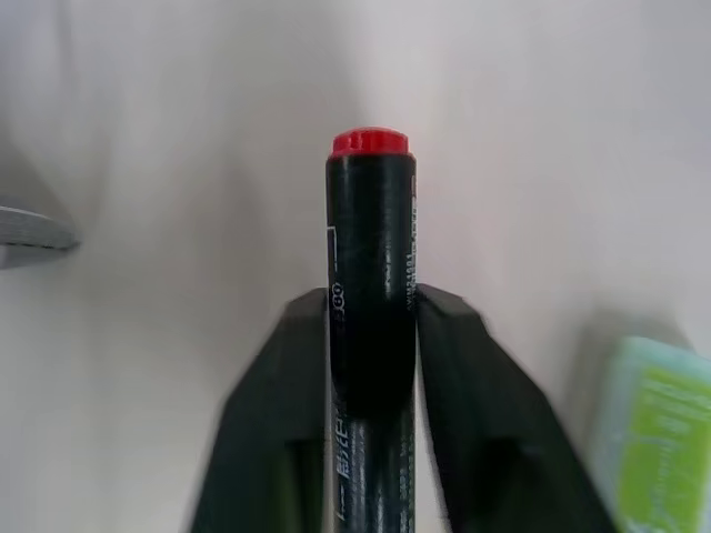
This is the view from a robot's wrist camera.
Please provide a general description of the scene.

A black marker with a red end is positioned between two dark gripper fingers above a plain, whitish surface. A green and pale-coloured item is partly visible at the lower right, and a grey object enters the view from the left edge. The background and surrounding items are somewhat blurred.

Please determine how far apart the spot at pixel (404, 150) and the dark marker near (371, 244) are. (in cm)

~2.1 cm

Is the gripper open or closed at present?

The gripper appears to be closed around an object held between its fingers.

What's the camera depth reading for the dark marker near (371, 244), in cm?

~8.6 cm

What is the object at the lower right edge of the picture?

A blurred item with a bright green panel and pale edges

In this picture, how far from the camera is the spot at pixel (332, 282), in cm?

~9.1 cm

